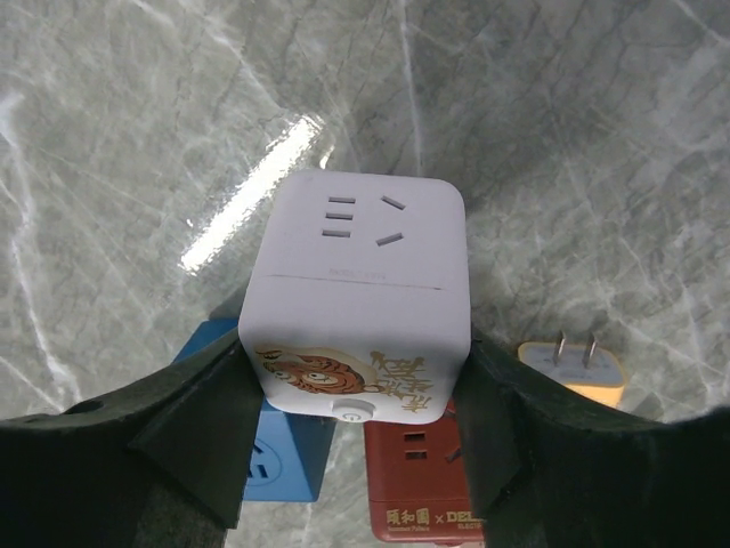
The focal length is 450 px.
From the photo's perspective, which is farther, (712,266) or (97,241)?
(97,241)

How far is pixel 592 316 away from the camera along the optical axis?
0.638 ft

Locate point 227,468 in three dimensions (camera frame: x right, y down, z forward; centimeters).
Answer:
(-3.6, 4.8, 10.9)

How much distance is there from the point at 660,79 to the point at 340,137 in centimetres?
11.1

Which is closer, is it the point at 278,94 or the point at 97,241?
the point at 278,94

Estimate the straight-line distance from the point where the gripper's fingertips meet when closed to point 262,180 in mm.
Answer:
75

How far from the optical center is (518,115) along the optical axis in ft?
0.520

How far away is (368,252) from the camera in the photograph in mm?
119

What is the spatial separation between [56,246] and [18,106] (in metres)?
0.063

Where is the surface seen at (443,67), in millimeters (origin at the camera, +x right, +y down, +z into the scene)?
(24, -70, 154)

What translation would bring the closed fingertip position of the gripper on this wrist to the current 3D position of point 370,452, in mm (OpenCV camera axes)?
(4, 52, 24)

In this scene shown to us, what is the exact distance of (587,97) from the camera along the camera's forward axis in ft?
0.502

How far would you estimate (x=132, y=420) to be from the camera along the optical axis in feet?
0.226

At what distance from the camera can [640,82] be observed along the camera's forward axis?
14.9cm

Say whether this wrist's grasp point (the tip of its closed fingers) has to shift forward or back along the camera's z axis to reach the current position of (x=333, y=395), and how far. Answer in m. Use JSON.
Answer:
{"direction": "back", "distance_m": 0.022}

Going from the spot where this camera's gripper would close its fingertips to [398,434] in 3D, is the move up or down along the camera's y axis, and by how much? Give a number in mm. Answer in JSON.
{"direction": "down", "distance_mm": 43}

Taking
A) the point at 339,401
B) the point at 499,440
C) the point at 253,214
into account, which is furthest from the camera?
the point at 253,214

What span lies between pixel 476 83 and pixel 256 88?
79 mm

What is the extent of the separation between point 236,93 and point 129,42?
0.137ft

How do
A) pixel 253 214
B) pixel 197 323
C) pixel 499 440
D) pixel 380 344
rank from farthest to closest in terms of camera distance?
pixel 197 323 > pixel 253 214 > pixel 380 344 > pixel 499 440

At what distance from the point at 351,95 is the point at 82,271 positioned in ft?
0.513

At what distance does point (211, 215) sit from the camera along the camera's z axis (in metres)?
0.192

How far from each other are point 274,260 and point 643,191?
5.45 inches

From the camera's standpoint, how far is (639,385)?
8.24 inches

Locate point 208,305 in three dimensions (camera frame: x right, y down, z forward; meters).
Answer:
(-0.080, 0.016, 0.216)

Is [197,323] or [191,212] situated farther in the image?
[197,323]

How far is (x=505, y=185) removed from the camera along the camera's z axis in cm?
17.1
